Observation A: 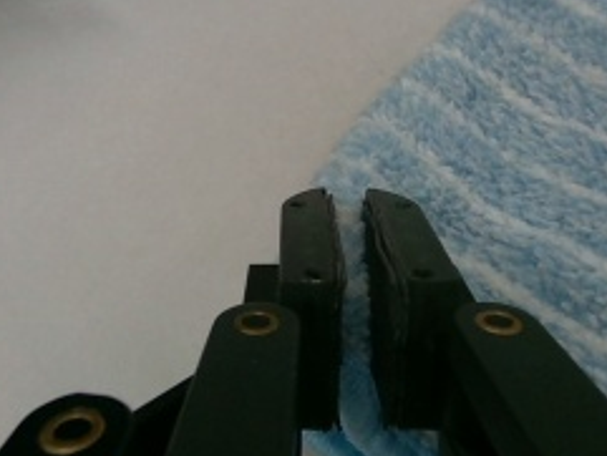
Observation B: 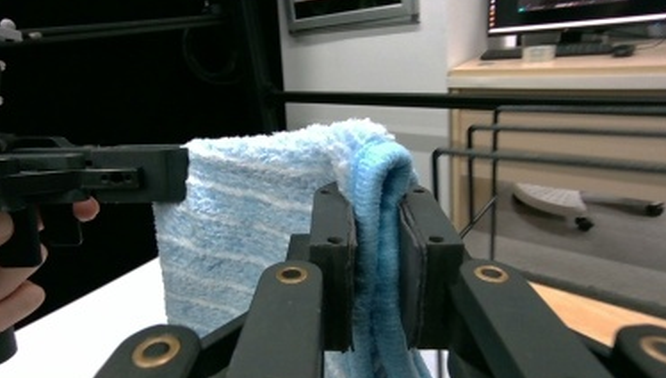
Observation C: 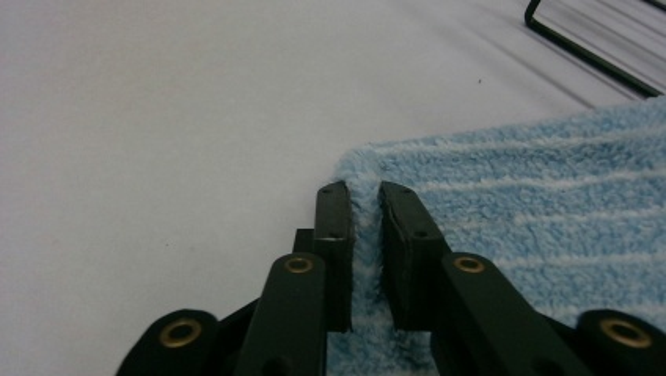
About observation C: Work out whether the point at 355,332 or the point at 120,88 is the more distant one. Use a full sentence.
Of the pair the point at 355,332 and the point at 120,88, the one farther out is the point at 120,88.
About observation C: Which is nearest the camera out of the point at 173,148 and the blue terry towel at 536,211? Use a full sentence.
Between the point at 173,148 and the blue terry towel at 536,211, the one more in the foreground is the blue terry towel at 536,211.
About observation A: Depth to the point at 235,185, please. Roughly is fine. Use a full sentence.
The distance from the camera to the point at 235,185 comes out to 6 inches.
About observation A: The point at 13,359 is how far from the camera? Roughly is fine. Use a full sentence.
Seen from the camera, the point at 13,359 lies at a depth of 6 inches.
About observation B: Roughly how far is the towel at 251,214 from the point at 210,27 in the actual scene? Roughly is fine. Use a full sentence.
Measured point to point, the towel at 251,214 and the point at 210,27 are 64 inches apart.
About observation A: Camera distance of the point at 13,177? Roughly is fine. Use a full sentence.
From the look of it, the point at 13,177 is 7 inches from the camera.
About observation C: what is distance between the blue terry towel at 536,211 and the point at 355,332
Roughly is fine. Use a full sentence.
The 3D distance between the blue terry towel at 536,211 and the point at 355,332 comes to 3 inches.
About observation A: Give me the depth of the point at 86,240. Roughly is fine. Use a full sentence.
The distance from the camera to the point at 86,240 comes out to 7 inches.
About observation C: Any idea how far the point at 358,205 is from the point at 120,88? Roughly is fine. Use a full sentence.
The actual distance between the point at 358,205 and the point at 120,88 is close to 5 inches.
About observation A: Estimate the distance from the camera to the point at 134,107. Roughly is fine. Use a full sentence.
Relative to the camera, the point at 134,107 sits at a depth of 7 inches.
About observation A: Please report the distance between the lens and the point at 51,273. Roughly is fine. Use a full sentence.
The camera is separated from the point at 51,273 by 6 inches.
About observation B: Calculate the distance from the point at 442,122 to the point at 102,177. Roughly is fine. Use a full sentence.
Measured point to point, the point at 442,122 and the point at 102,177 are 58 inches apart.
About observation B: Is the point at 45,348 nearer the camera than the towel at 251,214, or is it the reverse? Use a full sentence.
From the camera's viewpoint, the closer of the point at 45,348 and the towel at 251,214 is the towel at 251,214.
